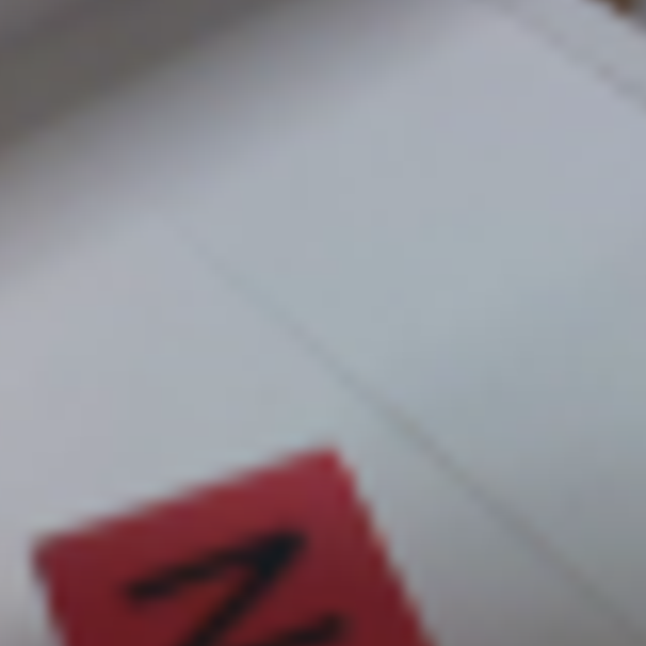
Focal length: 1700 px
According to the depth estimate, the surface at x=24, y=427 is 22.9 cm from the camera.
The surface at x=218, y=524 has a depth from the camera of 16.7 cm.
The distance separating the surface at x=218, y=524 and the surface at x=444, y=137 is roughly 11.0 cm.
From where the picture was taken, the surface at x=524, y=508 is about 21.6 cm away.
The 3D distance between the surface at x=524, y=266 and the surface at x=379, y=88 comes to 4.5 cm.
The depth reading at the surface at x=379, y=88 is 27.1 cm.
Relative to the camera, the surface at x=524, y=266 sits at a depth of 24.3 cm.
